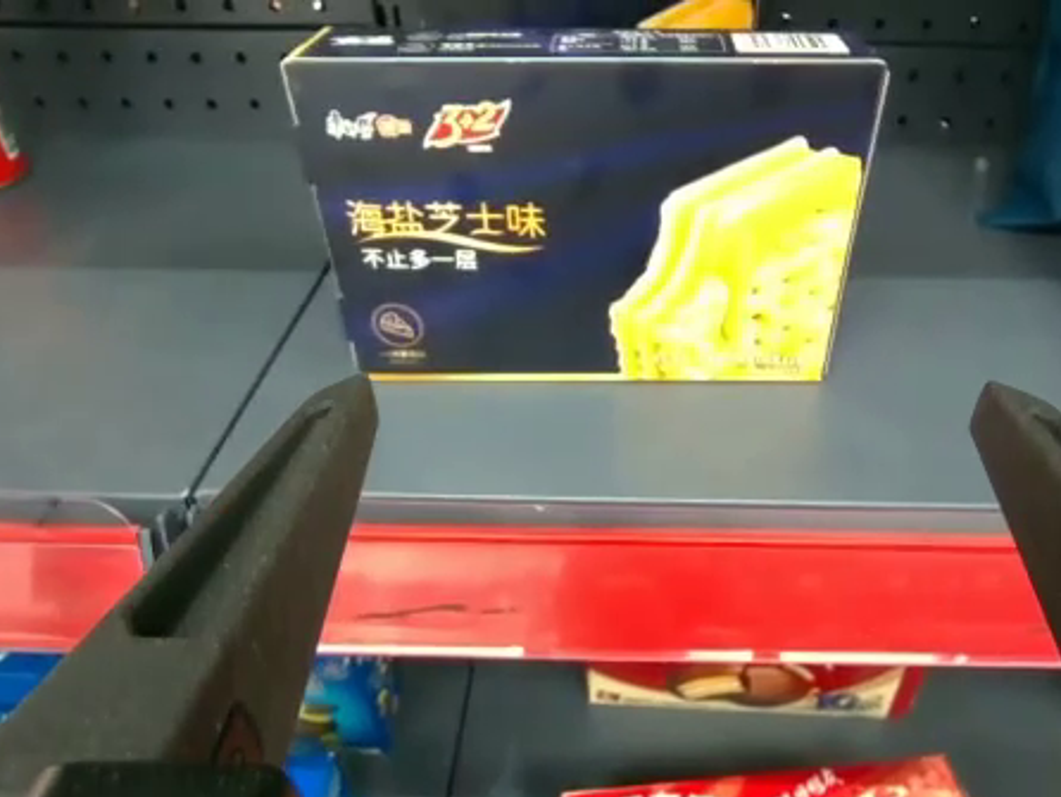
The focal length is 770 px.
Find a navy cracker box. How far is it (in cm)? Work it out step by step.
Location: (588, 186)
Edge pixels: (316, 203), (856, 207)
Apparent size = sqrt((856 - 316)^2 + (207 - 203)^2) = 540 px
Real size: about 16.4 cm
Depth = focal length * real size / apparent size = 770 * 16.4 / 540 = 23.4 cm
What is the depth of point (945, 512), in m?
0.229
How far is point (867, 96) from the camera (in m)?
0.213
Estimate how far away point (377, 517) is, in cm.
23.3
